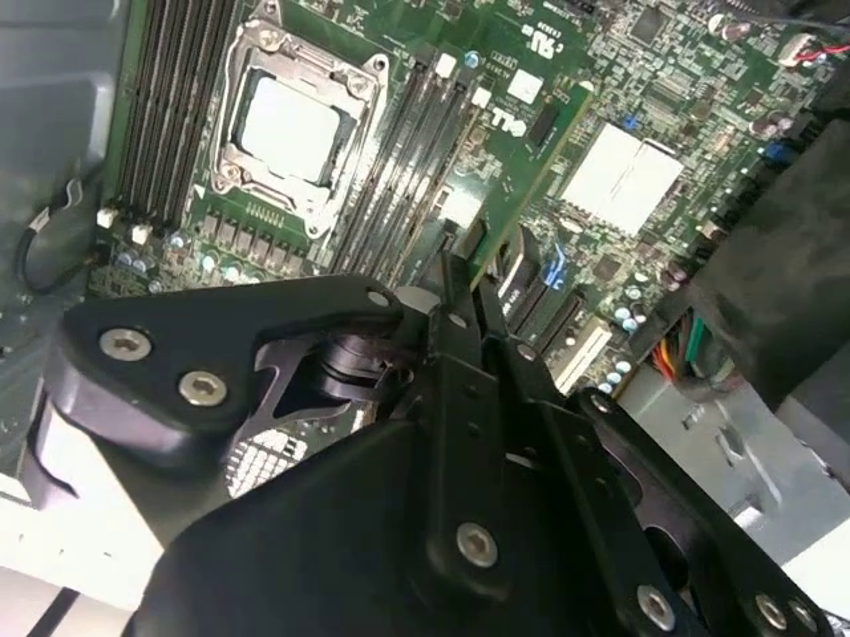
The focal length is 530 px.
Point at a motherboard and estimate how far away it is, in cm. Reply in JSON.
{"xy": [308, 138], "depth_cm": 26.3}
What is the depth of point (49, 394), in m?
0.07
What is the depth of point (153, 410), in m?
0.07
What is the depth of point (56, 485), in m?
0.07
